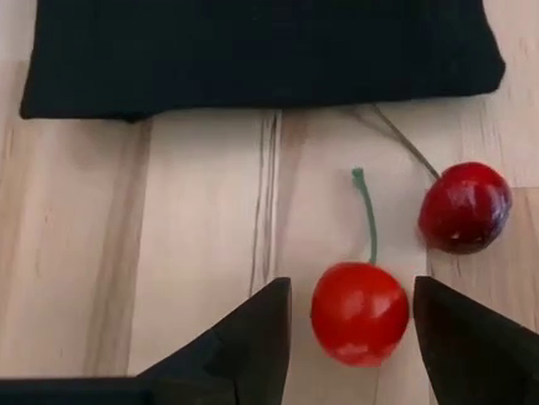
> Sideways adjustment for the cherry at x=358, y=309? [centimetres]
0.1cm left.
> How far back from the lens is the cherry at x=358, y=309? [centimetres]
9.9cm.
